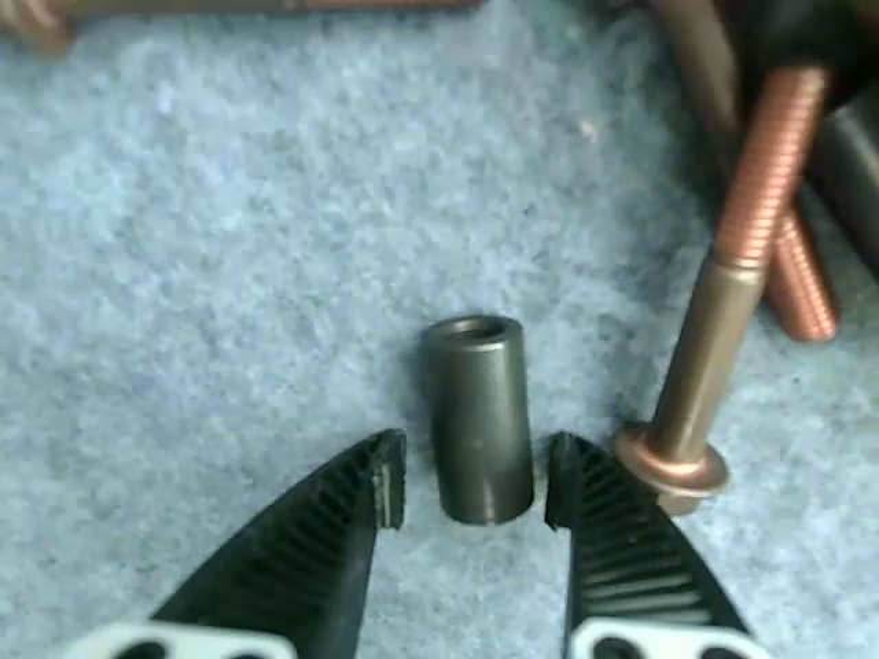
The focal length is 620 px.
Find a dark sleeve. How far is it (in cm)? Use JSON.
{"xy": [481, 419], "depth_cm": 10.5}
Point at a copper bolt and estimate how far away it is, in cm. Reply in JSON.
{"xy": [714, 345], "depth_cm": 10.1}
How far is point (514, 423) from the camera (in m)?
0.11
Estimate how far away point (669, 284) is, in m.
0.11
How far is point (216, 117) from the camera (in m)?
0.10
